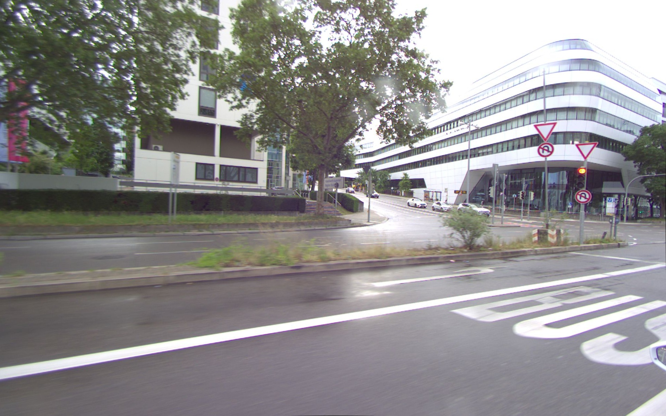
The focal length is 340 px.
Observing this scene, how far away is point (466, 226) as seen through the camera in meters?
11.2

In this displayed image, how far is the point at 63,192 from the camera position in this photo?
20754 millimetres

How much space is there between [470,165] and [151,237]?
68487 millimetres

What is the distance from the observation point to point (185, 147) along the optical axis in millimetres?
34961

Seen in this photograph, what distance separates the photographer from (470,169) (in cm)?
7383

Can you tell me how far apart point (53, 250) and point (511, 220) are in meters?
36.4

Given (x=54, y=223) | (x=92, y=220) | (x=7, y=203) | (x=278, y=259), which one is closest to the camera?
(x=278, y=259)

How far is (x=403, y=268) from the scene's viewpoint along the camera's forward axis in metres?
8.81

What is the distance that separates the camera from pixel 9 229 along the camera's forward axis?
1406cm

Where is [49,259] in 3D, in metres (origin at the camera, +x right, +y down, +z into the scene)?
(-7.40, 1.22, 8.83)

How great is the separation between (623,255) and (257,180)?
31.6 metres

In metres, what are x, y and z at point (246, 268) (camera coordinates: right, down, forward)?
(-1.85, 1.14, 7.06)

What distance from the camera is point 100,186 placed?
2252 cm

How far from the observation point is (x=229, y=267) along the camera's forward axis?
7.11m

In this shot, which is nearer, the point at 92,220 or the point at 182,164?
the point at 92,220

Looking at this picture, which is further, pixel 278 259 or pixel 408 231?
pixel 408 231

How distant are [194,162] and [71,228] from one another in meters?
19.7

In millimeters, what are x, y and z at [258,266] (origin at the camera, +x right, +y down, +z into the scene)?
(-1643, 1143, 7308)

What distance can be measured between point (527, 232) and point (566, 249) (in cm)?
156

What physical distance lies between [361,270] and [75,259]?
7393mm

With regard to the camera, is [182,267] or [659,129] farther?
[659,129]

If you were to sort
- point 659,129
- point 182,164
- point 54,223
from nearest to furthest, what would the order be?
1. point 54,223
2. point 182,164
3. point 659,129

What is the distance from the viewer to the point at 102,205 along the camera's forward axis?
71.4 ft
